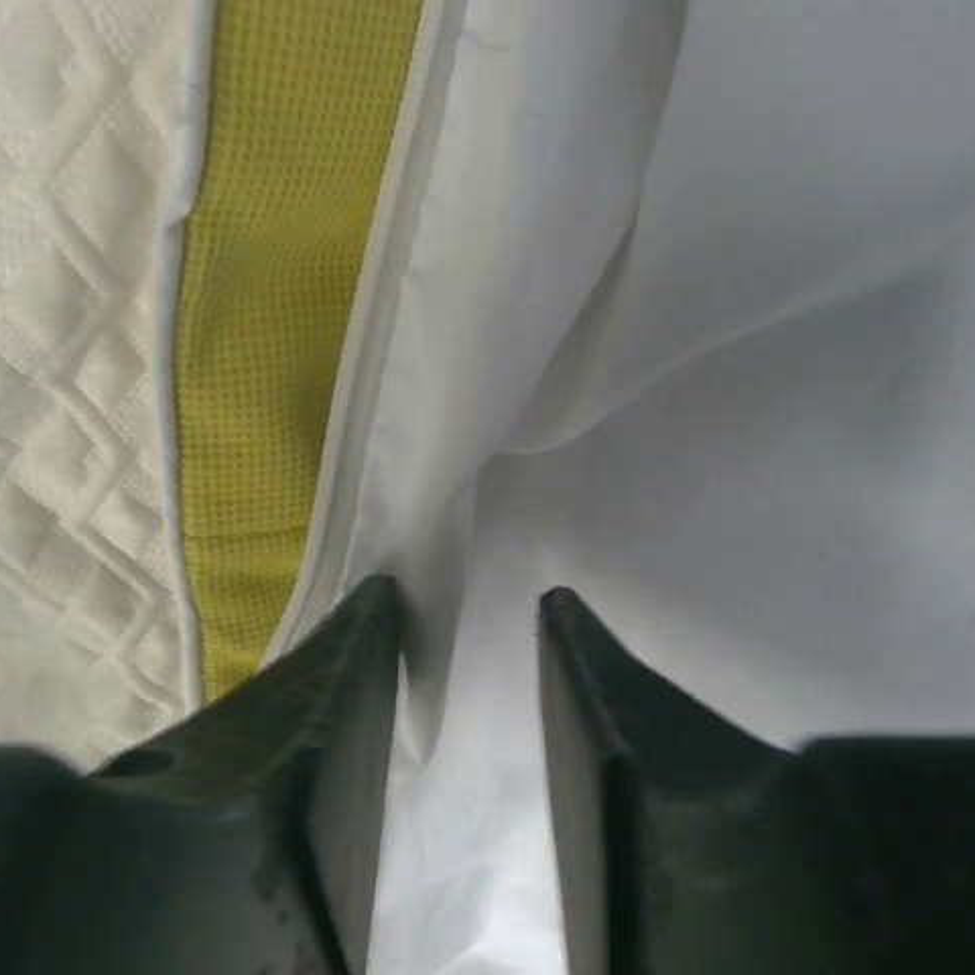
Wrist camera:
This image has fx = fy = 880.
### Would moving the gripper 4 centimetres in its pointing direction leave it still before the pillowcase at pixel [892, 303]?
No

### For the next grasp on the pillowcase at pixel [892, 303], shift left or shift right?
Right

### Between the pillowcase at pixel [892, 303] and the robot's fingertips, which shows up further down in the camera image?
The robot's fingertips

